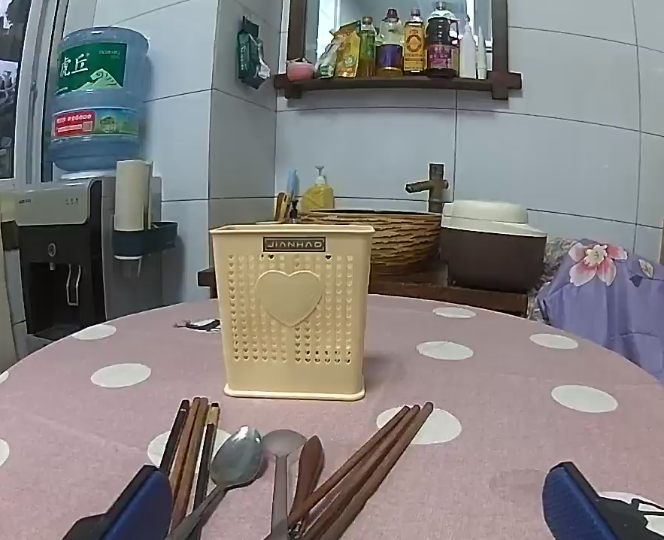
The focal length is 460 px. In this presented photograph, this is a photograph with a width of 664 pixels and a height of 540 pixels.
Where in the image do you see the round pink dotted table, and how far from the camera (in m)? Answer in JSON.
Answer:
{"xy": [506, 453], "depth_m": 0.315}

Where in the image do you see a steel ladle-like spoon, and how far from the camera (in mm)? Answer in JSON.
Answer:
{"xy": [278, 528], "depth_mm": 215}

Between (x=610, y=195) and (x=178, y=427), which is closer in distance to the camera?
(x=178, y=427)

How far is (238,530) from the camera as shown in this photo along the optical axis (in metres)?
0.233

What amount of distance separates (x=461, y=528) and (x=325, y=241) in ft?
0.813

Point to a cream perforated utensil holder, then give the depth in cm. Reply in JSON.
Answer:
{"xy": [297, 311], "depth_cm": 40.2}

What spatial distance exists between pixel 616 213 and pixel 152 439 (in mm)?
1404

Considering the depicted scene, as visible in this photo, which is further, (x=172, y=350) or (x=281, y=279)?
(x=172, y=350)

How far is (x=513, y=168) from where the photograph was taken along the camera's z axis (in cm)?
132.3

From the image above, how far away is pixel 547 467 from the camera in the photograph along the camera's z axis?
0.290 m

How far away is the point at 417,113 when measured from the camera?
4.551 ft

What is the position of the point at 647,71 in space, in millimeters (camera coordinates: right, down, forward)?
(980, -679, 1129)

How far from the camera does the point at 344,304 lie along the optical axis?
400mm

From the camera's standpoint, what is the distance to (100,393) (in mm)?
412

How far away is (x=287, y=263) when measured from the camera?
395mm

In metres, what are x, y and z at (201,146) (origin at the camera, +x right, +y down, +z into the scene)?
(-0.348, -0.337, 1.177)

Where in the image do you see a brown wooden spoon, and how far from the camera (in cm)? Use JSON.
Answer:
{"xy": [308, 464], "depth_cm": 29.1}

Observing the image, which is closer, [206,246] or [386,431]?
[386,431]

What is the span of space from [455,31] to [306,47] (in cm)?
50.8

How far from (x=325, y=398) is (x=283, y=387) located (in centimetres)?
4.1

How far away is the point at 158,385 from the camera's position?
1.454 feet
